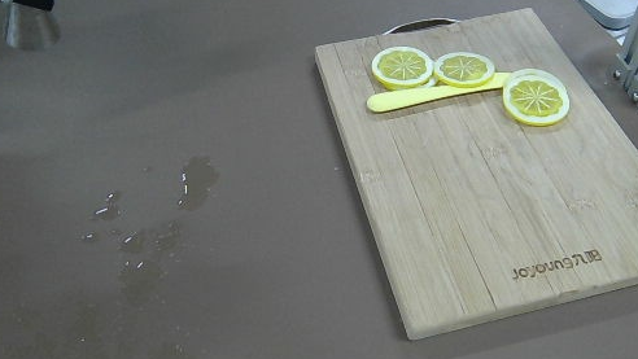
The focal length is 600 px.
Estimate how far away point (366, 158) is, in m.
0.514
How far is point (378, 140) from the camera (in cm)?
52.6
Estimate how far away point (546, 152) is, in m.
0.512
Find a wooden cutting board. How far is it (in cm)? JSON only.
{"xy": [501, 217], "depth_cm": 47.1}
